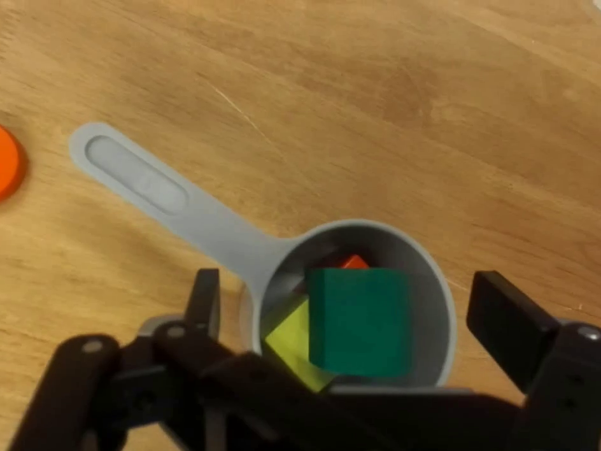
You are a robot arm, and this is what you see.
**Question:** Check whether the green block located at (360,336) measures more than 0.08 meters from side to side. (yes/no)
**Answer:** No

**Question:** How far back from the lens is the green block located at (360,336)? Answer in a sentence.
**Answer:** The green block located at (360,336) sits 0.196 meters from the camera.

